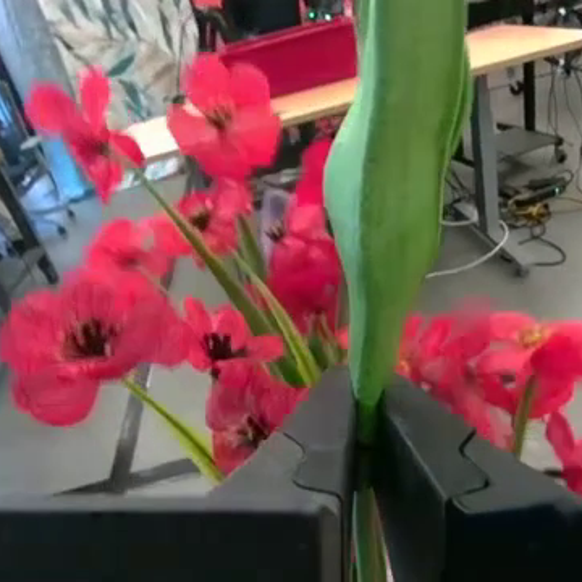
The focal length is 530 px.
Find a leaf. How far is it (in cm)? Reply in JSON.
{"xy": [403, 120], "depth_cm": 8.0}
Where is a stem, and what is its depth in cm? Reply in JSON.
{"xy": [522, 411], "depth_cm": 14.8}
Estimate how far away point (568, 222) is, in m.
2.421
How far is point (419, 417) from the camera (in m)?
0.080
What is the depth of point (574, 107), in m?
3.531
